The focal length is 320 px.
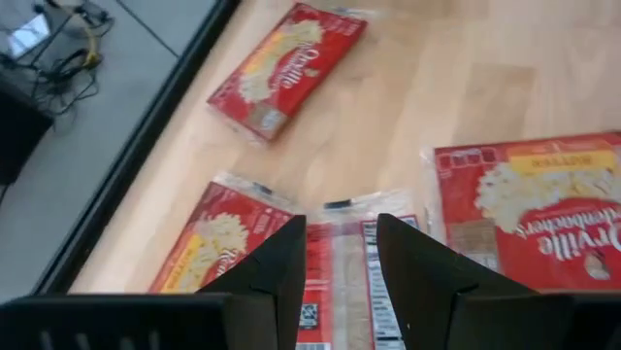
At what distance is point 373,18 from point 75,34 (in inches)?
107.67

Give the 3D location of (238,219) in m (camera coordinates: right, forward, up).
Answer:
(-0.063, 0.265, -0.035)

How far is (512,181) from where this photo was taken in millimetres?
213

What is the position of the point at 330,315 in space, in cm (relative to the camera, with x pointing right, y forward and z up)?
(1.2, 21.2, -9.3)

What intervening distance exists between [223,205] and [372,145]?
0.457 feet

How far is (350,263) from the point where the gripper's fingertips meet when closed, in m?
0.124

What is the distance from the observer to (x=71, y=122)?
1866 millimetres

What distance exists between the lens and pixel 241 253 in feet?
0.823

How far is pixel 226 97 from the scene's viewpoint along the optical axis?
333mm

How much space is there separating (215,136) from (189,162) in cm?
3.8

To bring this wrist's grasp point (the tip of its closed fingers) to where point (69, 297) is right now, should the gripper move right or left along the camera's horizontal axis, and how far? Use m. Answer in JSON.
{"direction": "left", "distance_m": 0.038}

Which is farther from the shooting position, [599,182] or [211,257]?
[211,257]

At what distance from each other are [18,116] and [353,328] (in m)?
2.347

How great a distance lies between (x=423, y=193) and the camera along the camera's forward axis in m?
0.239

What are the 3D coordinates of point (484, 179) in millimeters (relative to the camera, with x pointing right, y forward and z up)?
(120, 219, -1)

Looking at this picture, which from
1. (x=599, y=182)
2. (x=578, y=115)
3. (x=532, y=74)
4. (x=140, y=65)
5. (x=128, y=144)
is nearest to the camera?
(x=599, y=182)

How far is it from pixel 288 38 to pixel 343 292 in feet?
0.861

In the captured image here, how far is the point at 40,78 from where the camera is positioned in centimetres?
205.0

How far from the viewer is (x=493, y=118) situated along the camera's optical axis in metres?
0.250

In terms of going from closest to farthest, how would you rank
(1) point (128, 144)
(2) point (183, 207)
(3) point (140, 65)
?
(2) point (183, 207) → (1) point (128, 144) → (3) point (140, 65)

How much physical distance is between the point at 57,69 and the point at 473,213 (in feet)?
8.920

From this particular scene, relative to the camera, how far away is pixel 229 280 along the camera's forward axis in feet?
0.209

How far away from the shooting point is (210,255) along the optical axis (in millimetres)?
259

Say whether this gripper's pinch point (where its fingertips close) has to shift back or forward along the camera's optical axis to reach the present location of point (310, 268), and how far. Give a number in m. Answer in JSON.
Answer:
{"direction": "forward", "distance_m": 0.123}

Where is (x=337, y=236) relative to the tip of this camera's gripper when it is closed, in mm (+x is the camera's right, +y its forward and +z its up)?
(8, 131, -26)

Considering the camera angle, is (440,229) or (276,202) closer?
(440,229)

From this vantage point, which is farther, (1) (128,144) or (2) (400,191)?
(1) (128,144)
